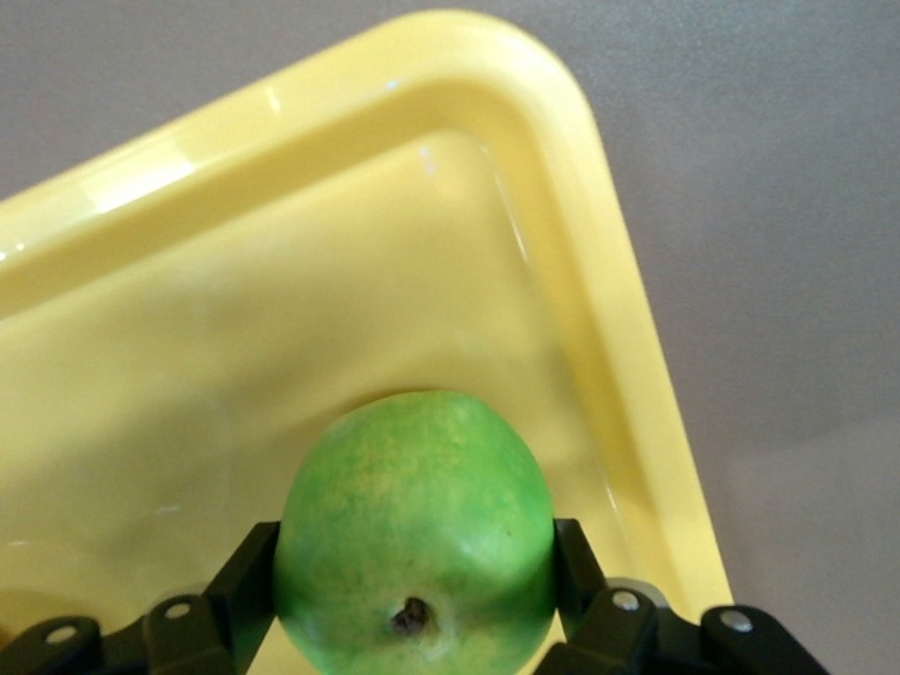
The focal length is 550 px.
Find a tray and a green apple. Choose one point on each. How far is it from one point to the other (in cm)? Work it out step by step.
Tray: pixel (388, 218), depth: about 15.7 cm
Green apple: pixel (414, 554), depth: about 12.2 cm
Gap in the image plane: about 8.4 cm
Depth gap = 15.7 - 12.2 = 3.5 cm
Total distance = sqrt(gap in the image plane^2 + depth gap^2) = sqrt(8.4^2 + 3.5^2) = 9.1 cm
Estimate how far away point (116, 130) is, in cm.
15.1
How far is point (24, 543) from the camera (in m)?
0.20
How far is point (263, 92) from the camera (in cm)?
12.2
